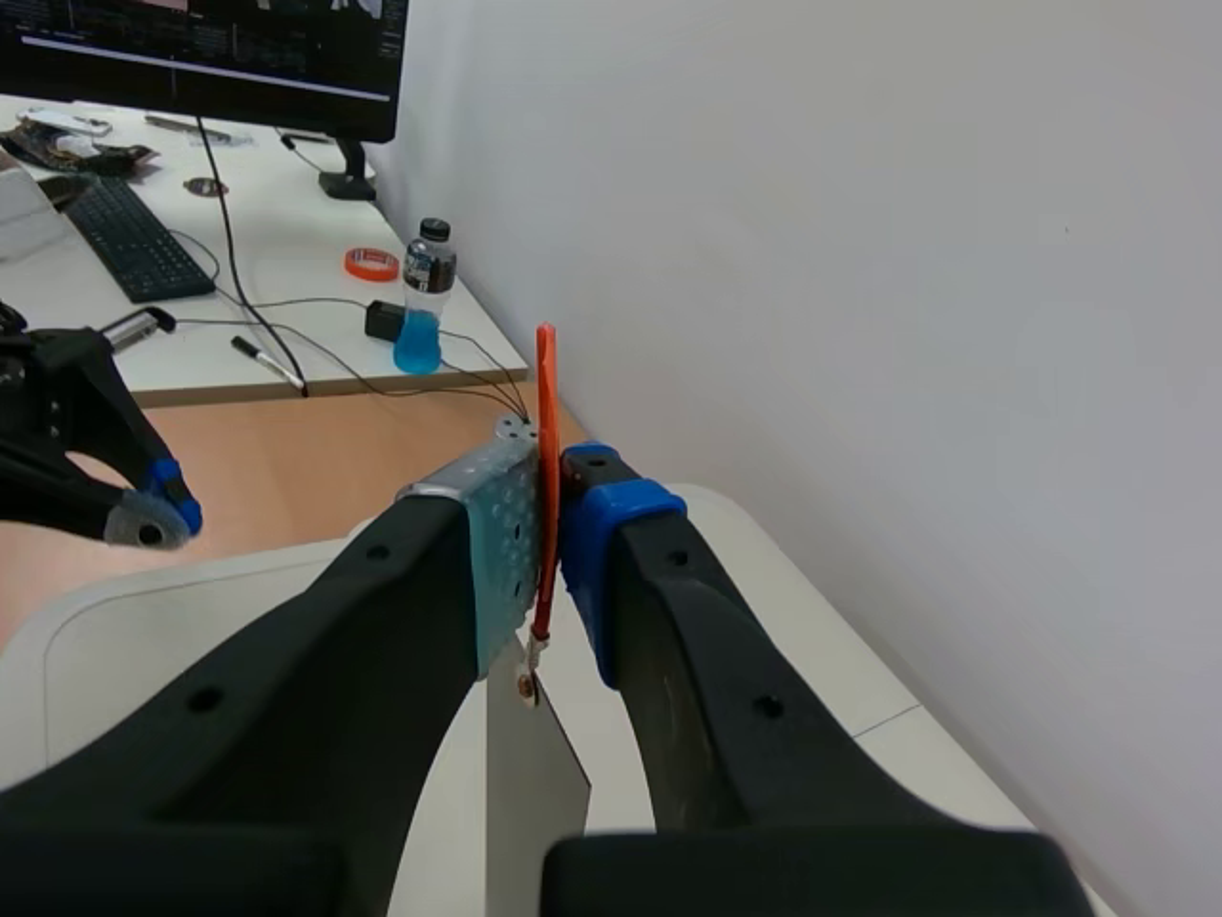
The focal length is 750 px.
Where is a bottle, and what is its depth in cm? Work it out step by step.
Position in the image: (430, 266)
Opposite edges: (412, 373), (438, 220)
Span in the image = sqrt((438 - 412)^2 + (373 - 220)^2) = 155 px
Real span: about 22.1 cm
Depth = focal length * real span / span in the image = 750 * 22.1 / 155 = 106.9 cm
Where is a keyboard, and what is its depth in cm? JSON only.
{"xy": [138, 249], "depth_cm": 109.7}
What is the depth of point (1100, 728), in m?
0.574
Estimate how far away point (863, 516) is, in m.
0.732
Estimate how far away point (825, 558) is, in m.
0.775
